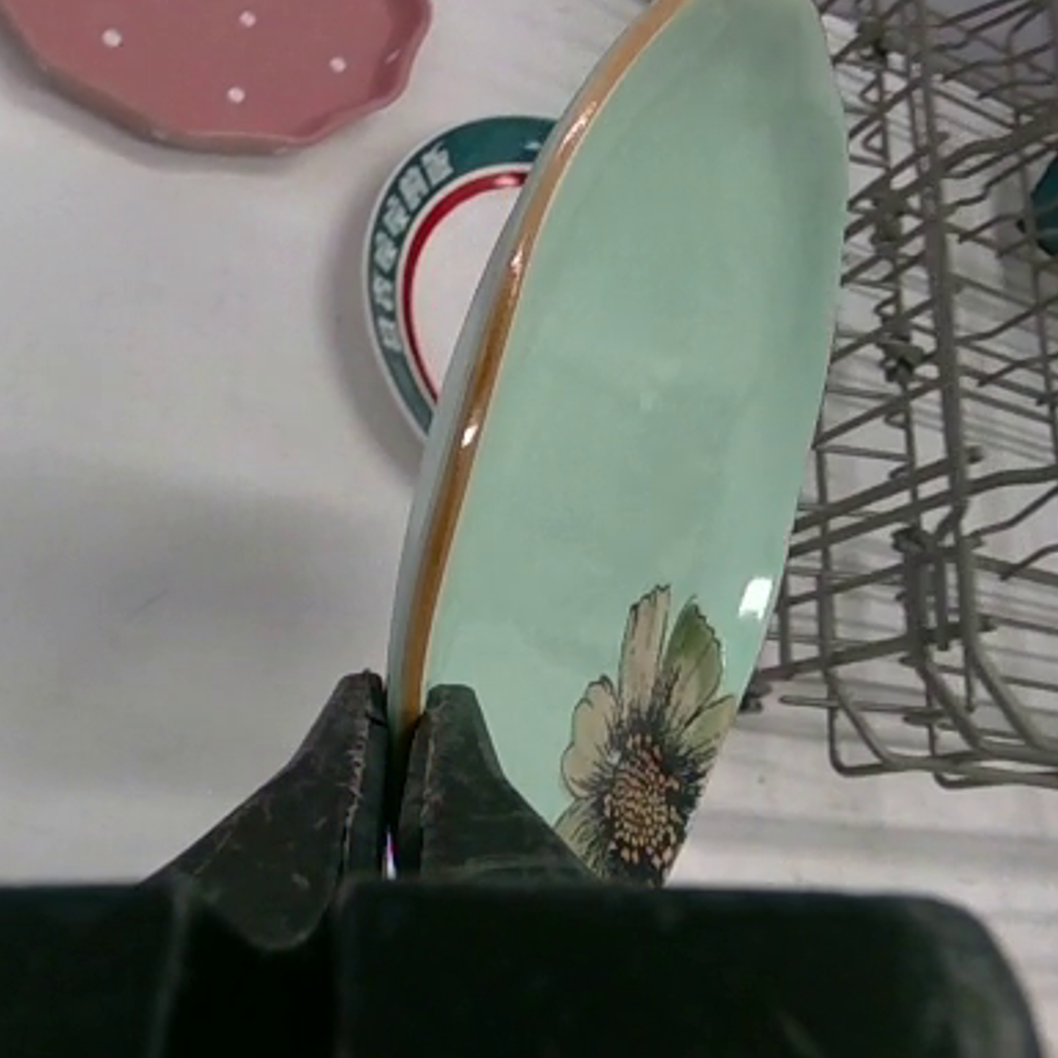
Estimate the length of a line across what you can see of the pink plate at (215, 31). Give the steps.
Actual size ≈ 16.7 cm
Edges: (17, 32), (424, 32)
Size in the image = 424 - 17 = 407 px
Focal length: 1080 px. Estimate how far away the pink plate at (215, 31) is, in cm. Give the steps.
Distance = focal length × actual size / size in the image = 1080 × 16.7 / 407 = 44.3 cm
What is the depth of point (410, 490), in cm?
42.7
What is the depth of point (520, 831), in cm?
9.2
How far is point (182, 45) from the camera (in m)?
0.423
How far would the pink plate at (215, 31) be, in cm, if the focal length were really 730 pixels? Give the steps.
Distance = focal length × actual size / size in the image = 730 × 16.7 / 407 = 30.0 cm
